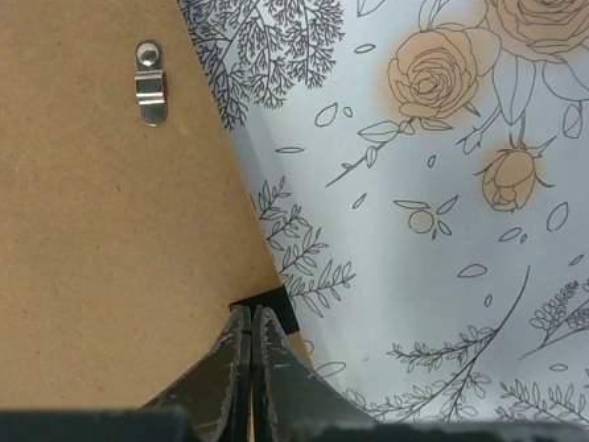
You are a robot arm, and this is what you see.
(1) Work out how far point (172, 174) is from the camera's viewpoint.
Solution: Point (172, 174) has a depth from the camera of 6.2 inches.
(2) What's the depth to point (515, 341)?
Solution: From where the picture was taken, point (515, 341) is about 6.8 inches away.
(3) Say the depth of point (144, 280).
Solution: From the viewpoint of this photo, point (144, 280) is 6.4 inches away.
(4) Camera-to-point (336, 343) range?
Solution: The camera depth at point (336, 343) is 6.7 inches.
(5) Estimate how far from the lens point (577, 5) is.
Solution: Point (577, 5) is at a depth of 6.3 inches.
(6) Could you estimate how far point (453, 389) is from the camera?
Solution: From the viewpoint of this photo, point (453, 389) is 6.8 inches away.
